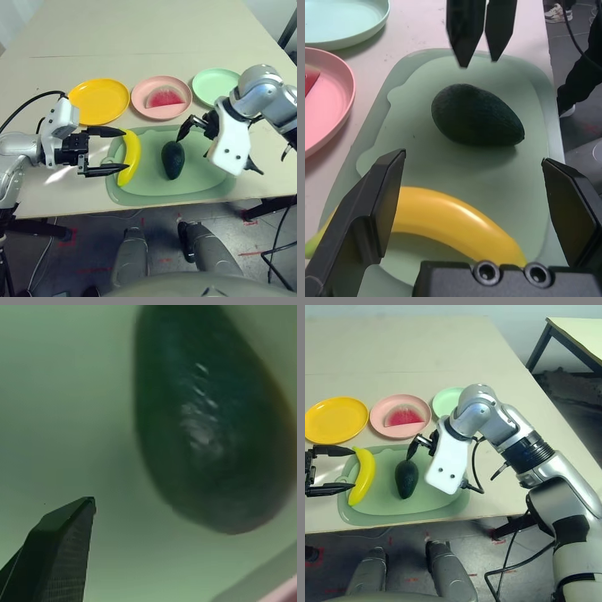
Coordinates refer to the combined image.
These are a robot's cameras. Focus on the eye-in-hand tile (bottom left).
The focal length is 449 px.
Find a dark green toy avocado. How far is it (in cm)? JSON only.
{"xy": [216, 435], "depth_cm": 15.2}
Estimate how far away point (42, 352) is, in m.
0.17
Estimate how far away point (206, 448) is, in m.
0.15
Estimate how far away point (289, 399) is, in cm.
21.6
